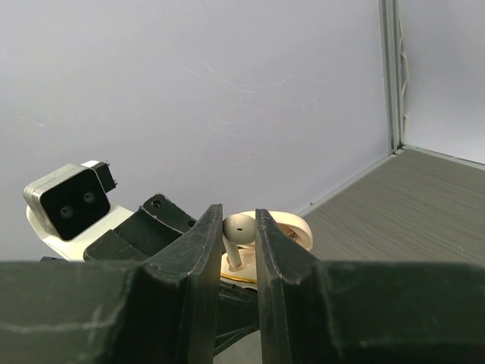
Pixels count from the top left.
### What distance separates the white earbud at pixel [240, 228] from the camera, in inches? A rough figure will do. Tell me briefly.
The depth of the white earbud at pixel [240, 228] is 6in.

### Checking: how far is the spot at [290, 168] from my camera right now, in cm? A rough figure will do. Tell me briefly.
The spot at [290, 168] sits 73cm from the camera.

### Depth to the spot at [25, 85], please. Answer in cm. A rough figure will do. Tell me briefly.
The depth of the spot at [25, 85] is 44cm.

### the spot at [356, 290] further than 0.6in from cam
yes

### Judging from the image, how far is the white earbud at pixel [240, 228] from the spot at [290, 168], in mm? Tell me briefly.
The distance from the white earbud at pixel [240, 228] to the spot at [290, 168] is 599mm.

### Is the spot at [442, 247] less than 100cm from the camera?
yes

